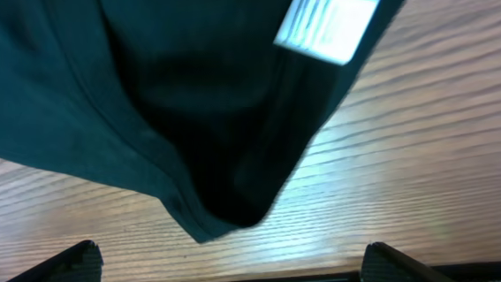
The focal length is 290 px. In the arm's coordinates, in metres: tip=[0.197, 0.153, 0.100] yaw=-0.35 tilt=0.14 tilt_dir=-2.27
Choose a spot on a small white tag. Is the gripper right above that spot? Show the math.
Small white tag: pixel (327, 17)
Going straight down, the gripper lands at: (240, 118)
Error right in the image ≈ 0.045 m
Error up in the image ≈ 0.061 m
Image right, in the arm's axes = (cos(yaw), sin(yaw)) = (cos(-0.35), sin(-0.35)) = (0.939, -0.343)
Image up, in the arm's axes = (-sin(yaw), cos(yaw)) = (0.343, 0.939)
Move = error right × image right + error up × image up = 0.045 × (0.939, -0.343) + 0.061 × (0.343, 0.939) = (0.063, 0.042) m
Target = tip + move = (0.197, 0.153) + (0.063, 0.042) = (0.260, 0.195) m
Distance to move = √(0.063² + 0.042²) = 0.076 m
Lined up (within 0.02 m)? 0.076 ≥ 0.02, so no
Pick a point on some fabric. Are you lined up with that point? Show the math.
Fabric: pixel (134, 92)
Going straight down, the gripper lands at: (240, 118)
Error right in the image ≈ -0.068 m
Error up in the image ≈ 0.016 m
Image right, in the arm's axes = (cos(yaw), sin(yaw)) = (cos(-0.35), sin(-0.35)) = (0.939, -0.343)
Image up, in the arm's axes = (-sin(yaw), cos(yaw)) = (0.343, 0.939)
Move = error right × image right + error up × image up = -0.068 × (0.939, -0.343) + 0.016 × (0.343, 0.939) = (-0.058, 0.038) m
Target = tip + move = (0.197, 0.153) + (-0.058, 0.038) = (0.139, 0.191) m
Distance to move = √((-0.058)² + 0.038²) = 0.069 m
Lined up (within 0.02 m)? 0.069 ≥ 0.02, so no
